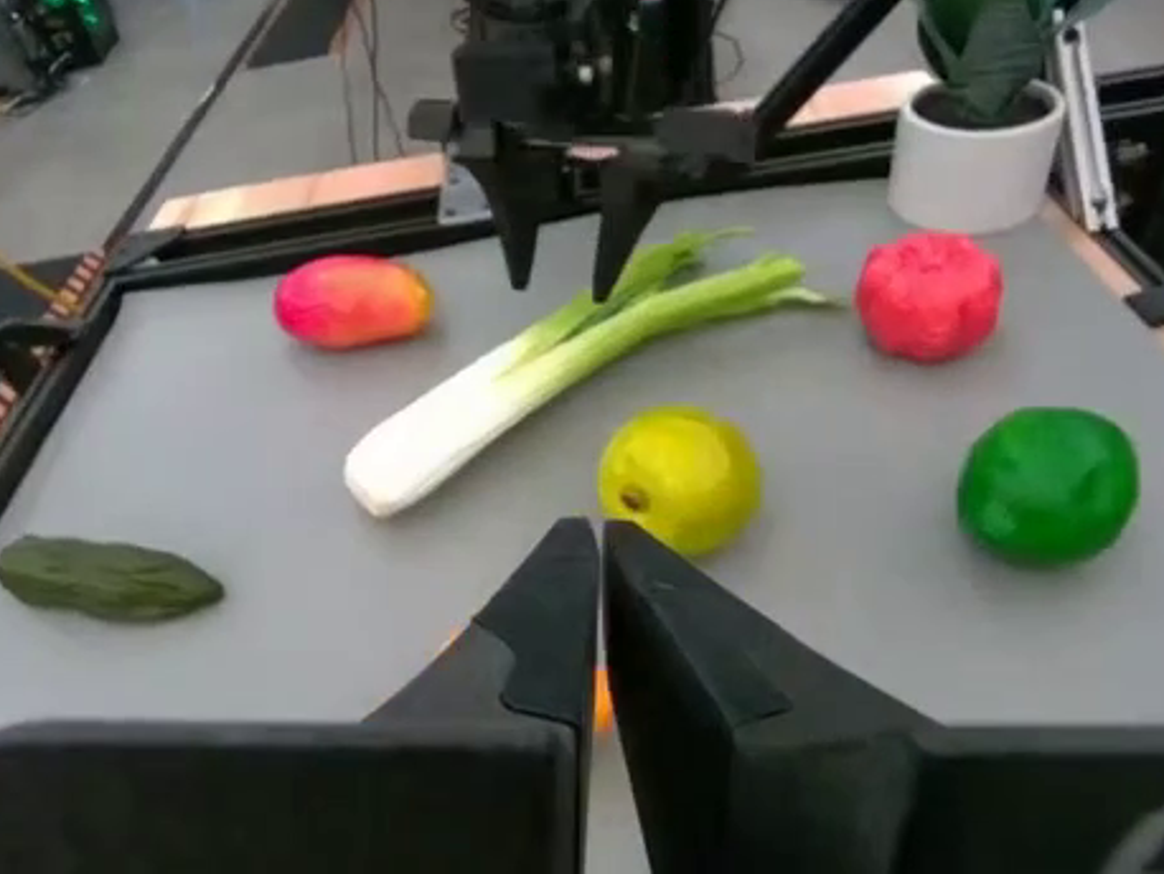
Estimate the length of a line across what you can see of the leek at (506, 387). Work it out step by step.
Real span ~ 29.4 cm
Edge pixels: (344, 466), (778, 256)
Span in pixels = sqrt((778 - 344)**2 + (466 - 256)**2) = 482 px
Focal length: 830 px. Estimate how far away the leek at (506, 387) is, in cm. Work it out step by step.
Distance from the camera = focal length * real span / span in pixels = 830 * 29.4 / 482 = 50.6 cm
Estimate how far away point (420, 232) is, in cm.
66.0
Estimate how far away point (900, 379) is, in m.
0.468
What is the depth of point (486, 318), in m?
0.579
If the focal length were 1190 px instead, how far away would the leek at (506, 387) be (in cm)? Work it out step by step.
Distance from the camera = focal length * real span / span in pixels = 1190 * 29.4 / 482 = 72.6 cm
